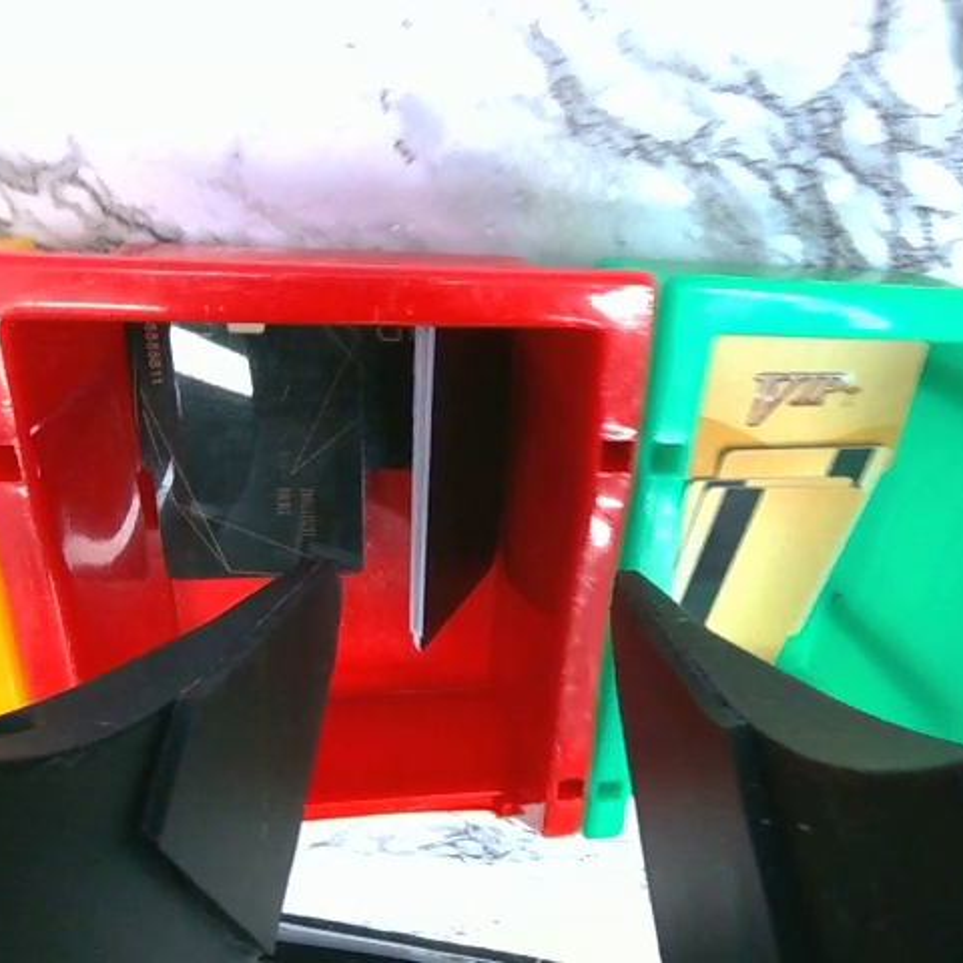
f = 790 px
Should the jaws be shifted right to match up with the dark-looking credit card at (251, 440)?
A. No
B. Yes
A
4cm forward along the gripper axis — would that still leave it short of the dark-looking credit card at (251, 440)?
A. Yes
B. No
A
